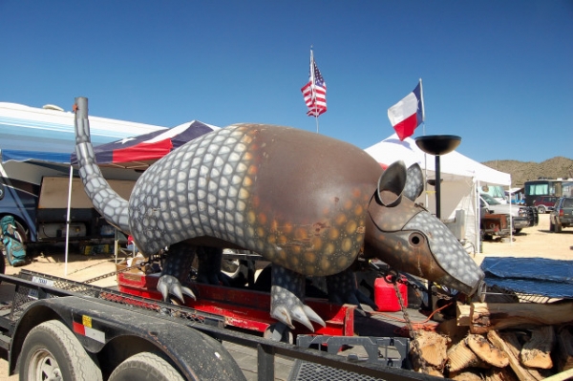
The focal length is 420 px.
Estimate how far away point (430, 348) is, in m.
2.740
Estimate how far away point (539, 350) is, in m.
2.516
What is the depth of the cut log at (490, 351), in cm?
259.2
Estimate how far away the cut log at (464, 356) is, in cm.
265.5
